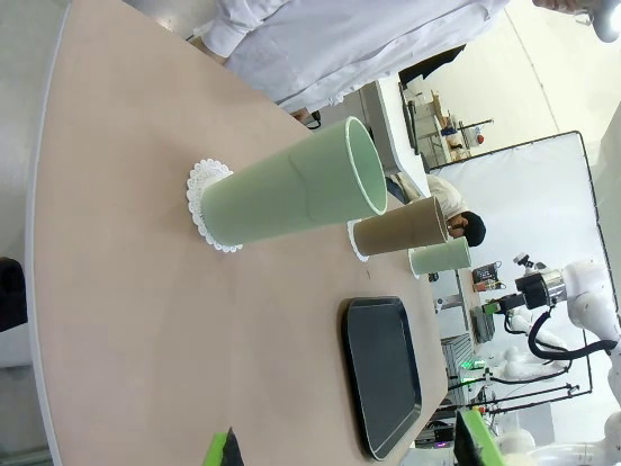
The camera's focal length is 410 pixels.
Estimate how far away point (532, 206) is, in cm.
343.3
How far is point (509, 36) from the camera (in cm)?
450.7
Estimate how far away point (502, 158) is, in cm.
347.2
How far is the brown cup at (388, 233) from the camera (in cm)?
73.9
